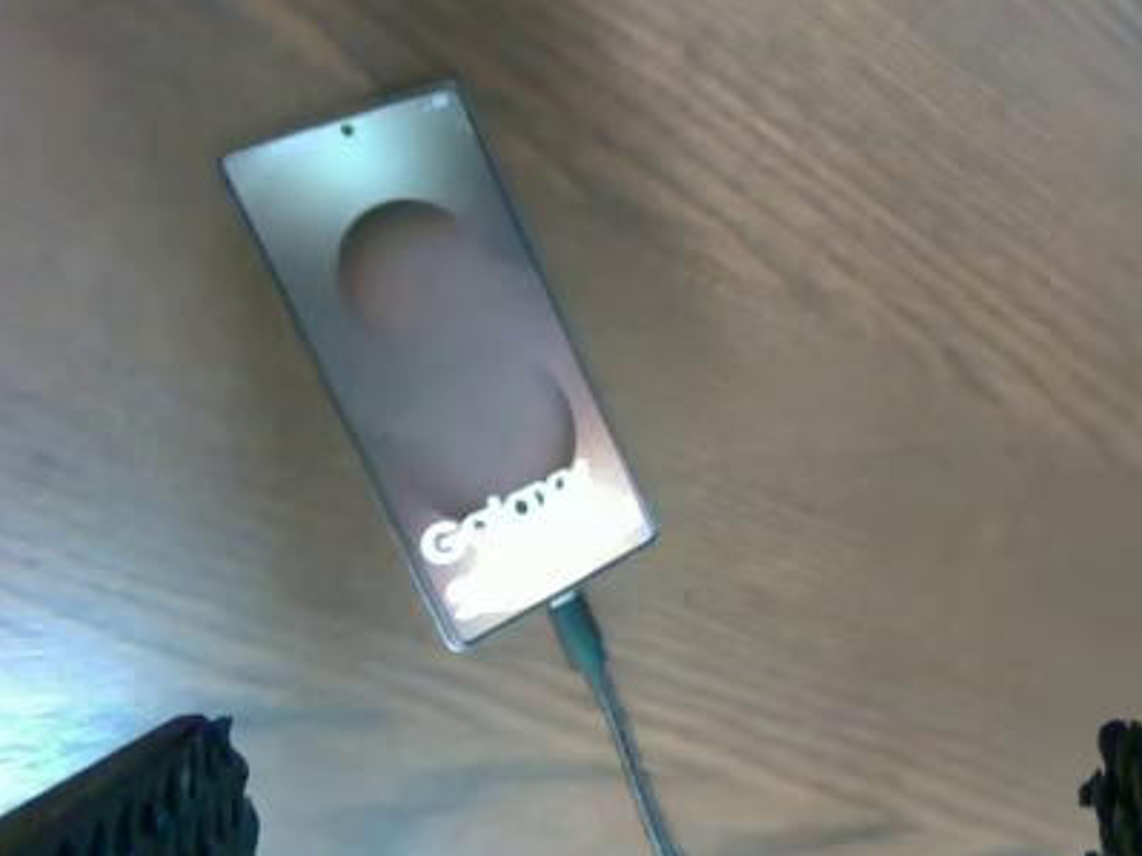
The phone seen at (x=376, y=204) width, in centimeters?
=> 7.3
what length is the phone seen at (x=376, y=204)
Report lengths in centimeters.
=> 15.9
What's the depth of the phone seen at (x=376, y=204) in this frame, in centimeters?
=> 27.8
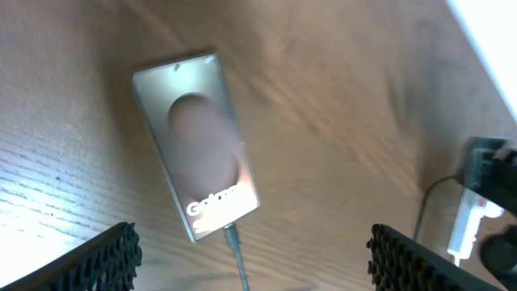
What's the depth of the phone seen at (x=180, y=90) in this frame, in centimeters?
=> 22.5
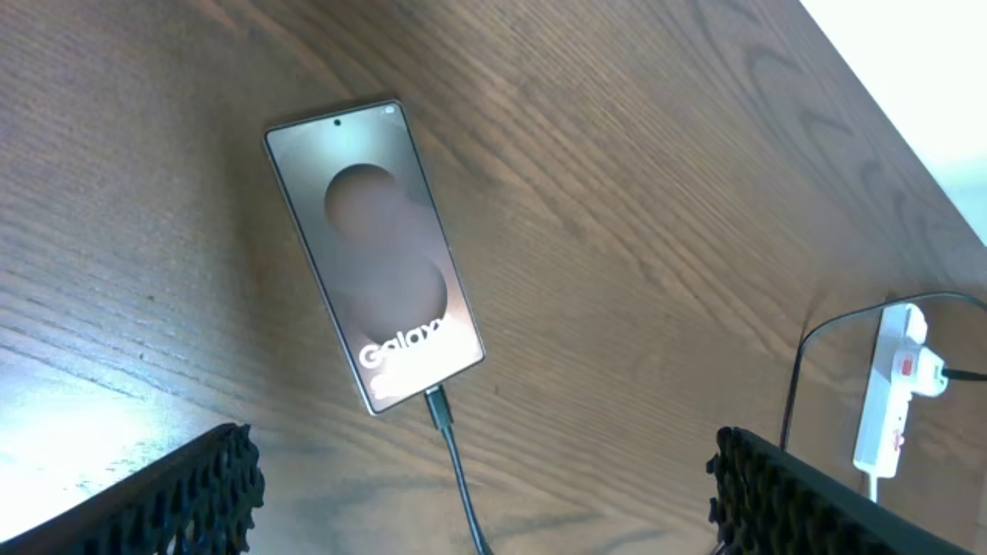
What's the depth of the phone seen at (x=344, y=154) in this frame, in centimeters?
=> 26.6
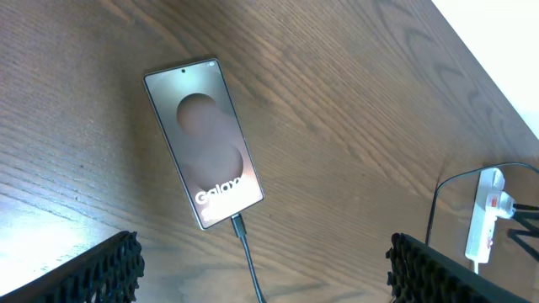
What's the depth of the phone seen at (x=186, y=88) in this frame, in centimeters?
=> 26.7
